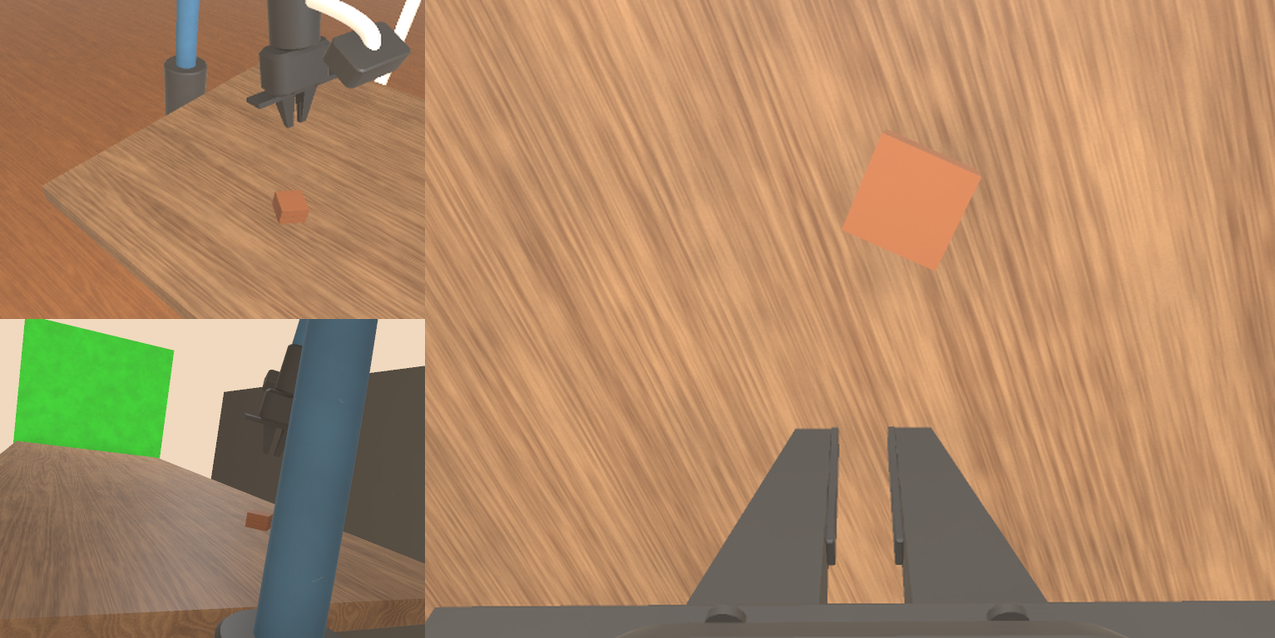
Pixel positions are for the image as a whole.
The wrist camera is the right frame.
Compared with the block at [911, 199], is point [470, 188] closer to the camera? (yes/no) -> no
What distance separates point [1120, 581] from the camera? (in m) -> 0.275
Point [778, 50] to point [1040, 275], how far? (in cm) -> 12.9
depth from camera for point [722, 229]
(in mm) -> 243
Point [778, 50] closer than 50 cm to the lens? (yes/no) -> yes
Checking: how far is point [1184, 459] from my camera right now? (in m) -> 0.251
